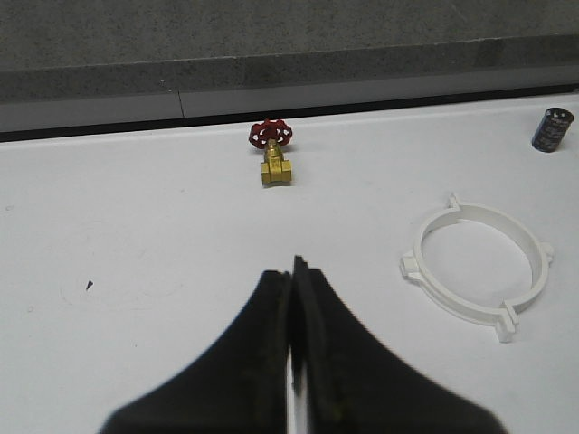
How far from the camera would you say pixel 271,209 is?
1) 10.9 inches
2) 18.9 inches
2)
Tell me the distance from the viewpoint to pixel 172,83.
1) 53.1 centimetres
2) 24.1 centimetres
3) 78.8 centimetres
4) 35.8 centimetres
1)
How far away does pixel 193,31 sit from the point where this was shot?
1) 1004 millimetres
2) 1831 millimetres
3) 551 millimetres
3)
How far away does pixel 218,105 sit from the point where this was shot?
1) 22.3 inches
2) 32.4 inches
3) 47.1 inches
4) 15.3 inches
1)
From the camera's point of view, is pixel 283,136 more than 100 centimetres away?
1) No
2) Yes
1)
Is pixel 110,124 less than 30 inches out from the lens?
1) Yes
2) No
1)
